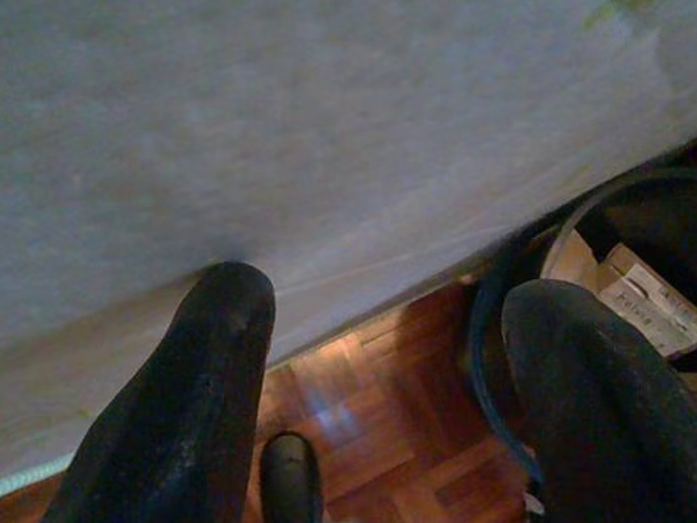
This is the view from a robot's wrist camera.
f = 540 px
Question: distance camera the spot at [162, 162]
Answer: Roughly 2.5 in.

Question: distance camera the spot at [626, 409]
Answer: Roughly 2.5 in.

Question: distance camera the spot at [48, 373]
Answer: Roughly 4.5 in.

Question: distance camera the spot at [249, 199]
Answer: Roughly 3.1 in.

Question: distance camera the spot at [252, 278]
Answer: Roughly 3.7 in.

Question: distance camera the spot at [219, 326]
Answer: Roughly 3.1 in.

